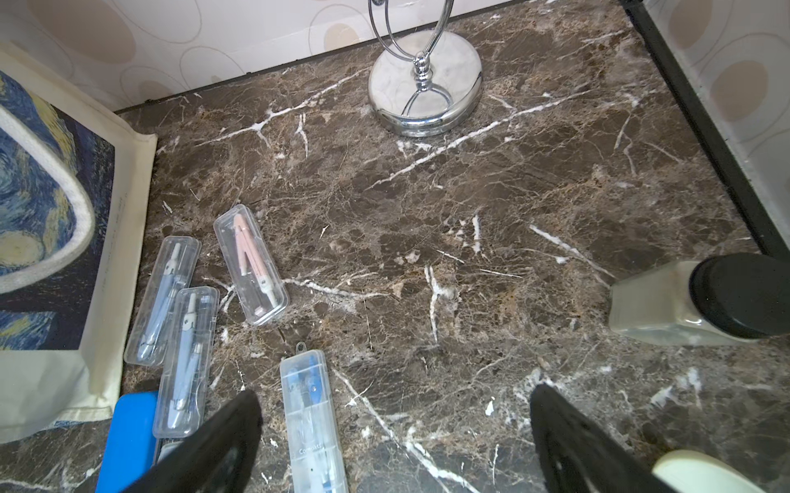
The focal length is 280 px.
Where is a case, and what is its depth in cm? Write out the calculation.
Pixel: (248, 259)
Edge pixels: (229, 272), (270, 256)
Span in the image = sqrt((270 - 229)^2 + (272 - 256)^2) = 44 px
Physical span: about 5.0 cm
Depth = focal length * physical span / span in the image = 280 * 5.0 / 44 = 31.8 cm
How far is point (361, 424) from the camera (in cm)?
25.6
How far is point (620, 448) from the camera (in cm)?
6.5
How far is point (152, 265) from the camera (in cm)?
35.3
